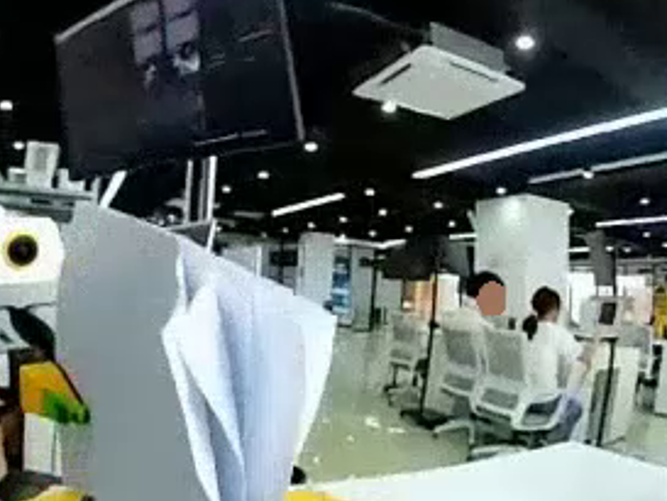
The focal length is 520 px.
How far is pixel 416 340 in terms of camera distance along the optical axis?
471.5 centimetres

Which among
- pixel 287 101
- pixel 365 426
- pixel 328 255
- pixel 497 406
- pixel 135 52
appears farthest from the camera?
pixel 328 255

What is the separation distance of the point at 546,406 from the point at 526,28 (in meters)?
2.34

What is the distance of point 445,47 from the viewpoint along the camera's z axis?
294.7cm

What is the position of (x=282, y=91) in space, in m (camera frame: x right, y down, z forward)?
(-0.068, -0.234, 0.736)

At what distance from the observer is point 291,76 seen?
0.73 metres

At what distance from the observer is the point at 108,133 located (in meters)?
0.93

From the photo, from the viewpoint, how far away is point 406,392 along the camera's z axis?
5012 millimetres

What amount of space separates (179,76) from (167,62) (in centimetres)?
4.2

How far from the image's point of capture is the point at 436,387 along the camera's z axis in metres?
4.20

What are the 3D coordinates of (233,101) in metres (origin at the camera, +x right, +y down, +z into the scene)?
(-0.149, -0.235, 0.776)

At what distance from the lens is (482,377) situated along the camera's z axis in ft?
10.52

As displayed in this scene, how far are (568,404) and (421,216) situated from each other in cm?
351.6

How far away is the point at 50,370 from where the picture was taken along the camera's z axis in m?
0.24

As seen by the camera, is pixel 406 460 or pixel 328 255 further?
pixel 328 255

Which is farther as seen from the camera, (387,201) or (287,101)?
(387,201)

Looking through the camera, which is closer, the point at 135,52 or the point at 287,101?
the point at 287,101

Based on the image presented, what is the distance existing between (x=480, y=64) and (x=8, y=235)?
3228 mm

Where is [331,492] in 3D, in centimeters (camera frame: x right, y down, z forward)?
(1.4, 34.8, 69.5)

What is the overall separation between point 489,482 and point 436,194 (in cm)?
552.2

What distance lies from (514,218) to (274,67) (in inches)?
246.64

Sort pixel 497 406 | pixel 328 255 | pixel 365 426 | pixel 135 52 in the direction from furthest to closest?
pixel 328 255
pixel 365 426
pixel 497 406
pixel 135 52

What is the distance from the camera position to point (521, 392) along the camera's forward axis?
282.8 cm
